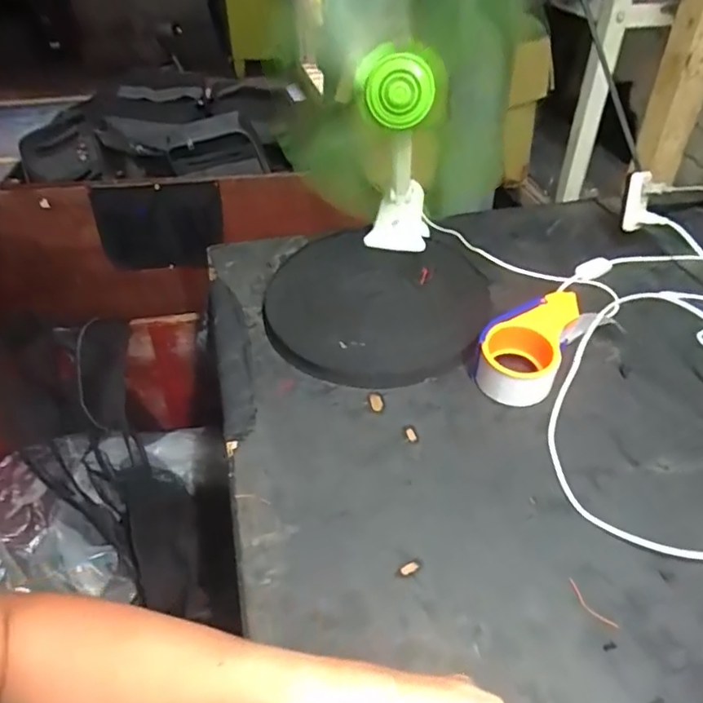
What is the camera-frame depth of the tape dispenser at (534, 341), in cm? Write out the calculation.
Edges: (558, 290), (500, 403)
Real size parallel to the image plane ≈ 14.2 cm
Apparent size = √((558 − 500)² + (403 − 290)²) = 127 px
Focal length ≈ 560 px
Depth = focal length × real size ÷ apparent size = 560 × 14.2 ÷ 127 = 62.6 cm
